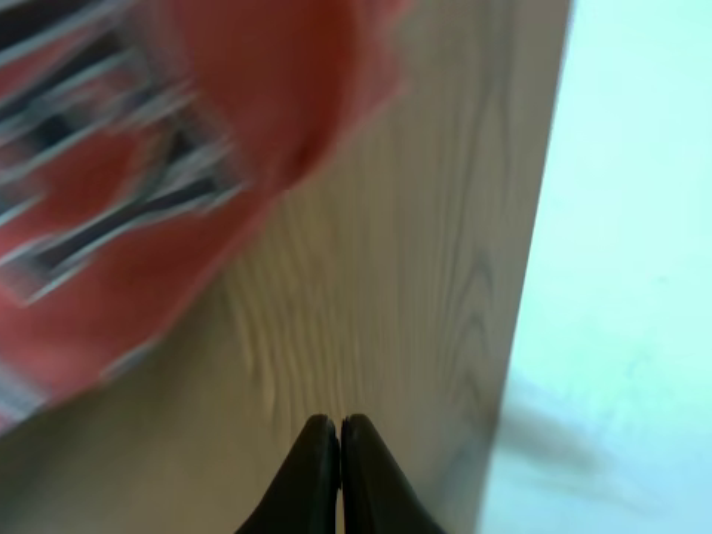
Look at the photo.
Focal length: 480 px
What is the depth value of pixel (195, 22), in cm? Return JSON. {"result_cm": 20.4}
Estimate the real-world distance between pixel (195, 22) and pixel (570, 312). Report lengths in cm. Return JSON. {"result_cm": 51.2}
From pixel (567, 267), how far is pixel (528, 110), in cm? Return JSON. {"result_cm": 19.9}
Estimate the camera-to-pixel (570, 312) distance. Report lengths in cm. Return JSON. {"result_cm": 57.2}
